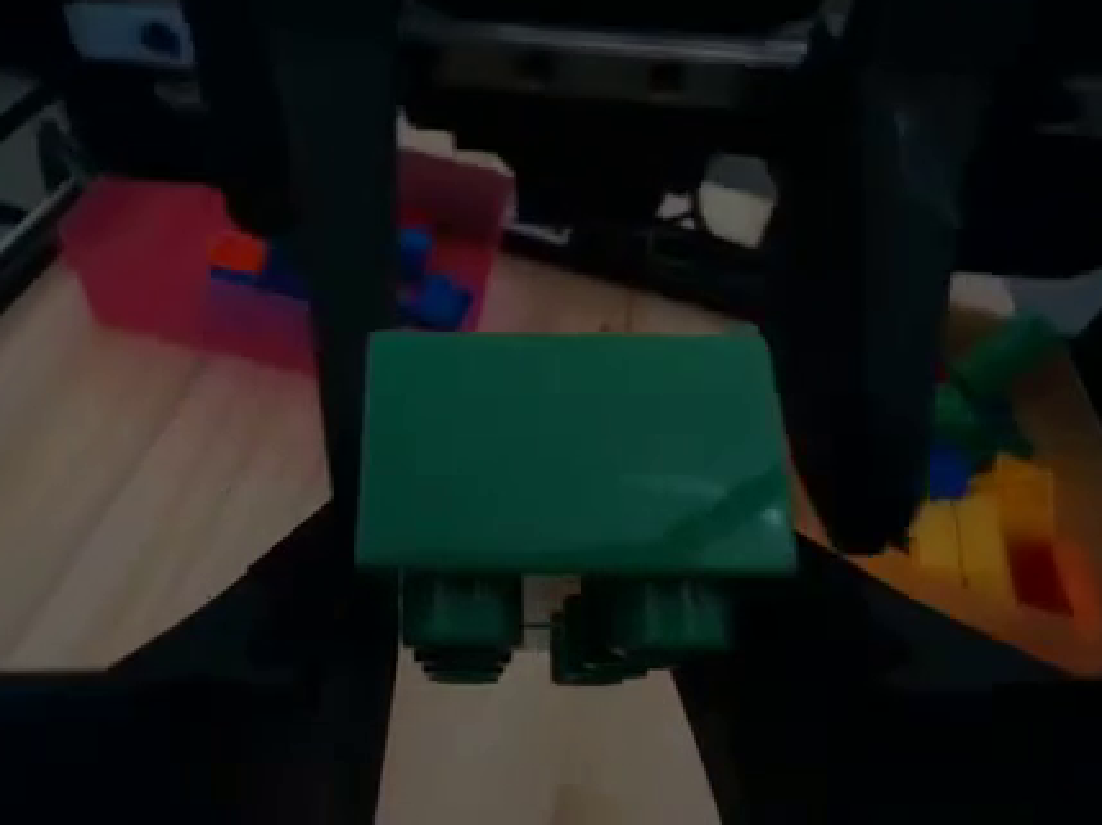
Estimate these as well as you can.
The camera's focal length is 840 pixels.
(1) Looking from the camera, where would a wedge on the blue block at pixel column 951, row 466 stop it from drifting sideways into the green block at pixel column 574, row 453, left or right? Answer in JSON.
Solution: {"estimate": "left"}
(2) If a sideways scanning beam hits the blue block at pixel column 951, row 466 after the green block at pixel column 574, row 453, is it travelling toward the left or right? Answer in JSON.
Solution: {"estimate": "right"}
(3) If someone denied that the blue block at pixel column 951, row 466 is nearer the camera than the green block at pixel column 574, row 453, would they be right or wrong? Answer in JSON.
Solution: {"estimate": "right"}
